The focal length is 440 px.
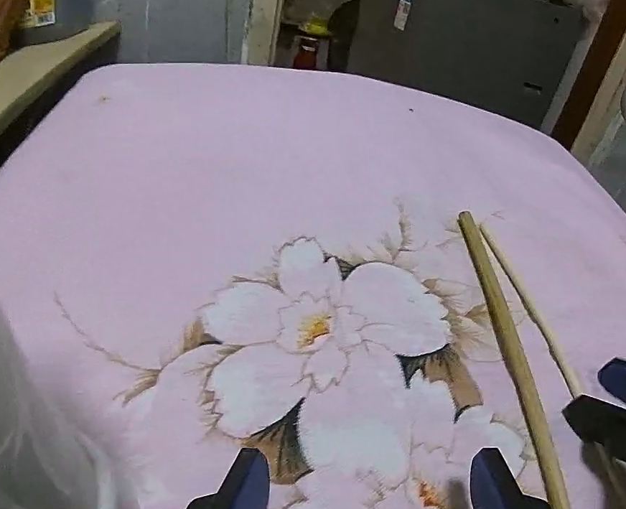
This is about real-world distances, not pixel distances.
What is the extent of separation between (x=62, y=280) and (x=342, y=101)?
240mm

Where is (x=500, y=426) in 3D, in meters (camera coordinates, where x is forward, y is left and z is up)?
(0.144, -0.070, -0.063)

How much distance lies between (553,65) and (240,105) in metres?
1.149

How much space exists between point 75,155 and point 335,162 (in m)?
0.164

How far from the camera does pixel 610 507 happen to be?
118 mm

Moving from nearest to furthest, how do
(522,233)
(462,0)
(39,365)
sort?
(39,365) < (522,233) < (462,0)

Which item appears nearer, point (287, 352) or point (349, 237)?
point (287, 352)

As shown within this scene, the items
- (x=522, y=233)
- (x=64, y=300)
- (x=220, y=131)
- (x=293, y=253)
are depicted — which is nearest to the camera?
(x=64, y=300)

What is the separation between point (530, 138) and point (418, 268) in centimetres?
26.3

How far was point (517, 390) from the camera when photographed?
0.158 metres

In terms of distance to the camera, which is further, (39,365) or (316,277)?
(316,277)

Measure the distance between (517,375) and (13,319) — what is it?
0.214 m

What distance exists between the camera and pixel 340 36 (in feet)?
5.085

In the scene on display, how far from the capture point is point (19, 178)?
0.229 m

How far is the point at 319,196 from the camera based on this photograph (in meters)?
0.233

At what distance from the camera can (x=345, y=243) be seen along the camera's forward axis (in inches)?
8.13

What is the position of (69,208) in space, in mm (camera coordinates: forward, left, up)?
(209, 129, 30)

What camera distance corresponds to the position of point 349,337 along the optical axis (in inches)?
6.46

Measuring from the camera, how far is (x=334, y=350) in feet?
0.521

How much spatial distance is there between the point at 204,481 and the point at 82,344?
7.3 cm

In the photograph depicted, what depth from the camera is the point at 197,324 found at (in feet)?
0.534

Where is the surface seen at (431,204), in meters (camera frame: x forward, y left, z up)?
(0.245, -0.066, 0.030)

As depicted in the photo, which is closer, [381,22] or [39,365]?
[39,365]
